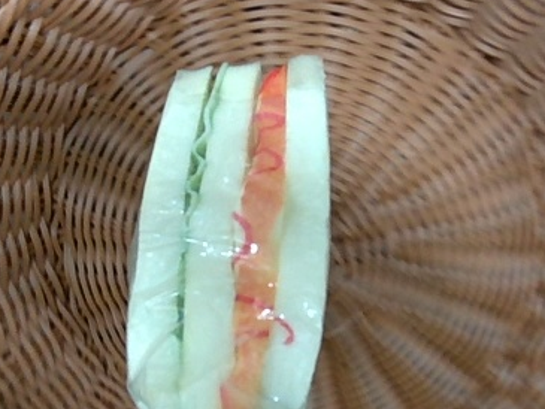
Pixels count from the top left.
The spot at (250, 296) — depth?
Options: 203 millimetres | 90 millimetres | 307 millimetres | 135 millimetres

135 millimetres

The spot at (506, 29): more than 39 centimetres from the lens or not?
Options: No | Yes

No

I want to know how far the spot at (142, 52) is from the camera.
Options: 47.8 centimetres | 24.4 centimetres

24.4 centimetres

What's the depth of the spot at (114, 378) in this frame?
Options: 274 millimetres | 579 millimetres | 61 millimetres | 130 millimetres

274 millimetres

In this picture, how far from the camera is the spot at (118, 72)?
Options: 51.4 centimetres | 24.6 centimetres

24.6 centimetres

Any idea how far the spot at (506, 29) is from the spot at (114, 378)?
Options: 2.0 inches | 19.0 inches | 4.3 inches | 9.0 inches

9.0 inches

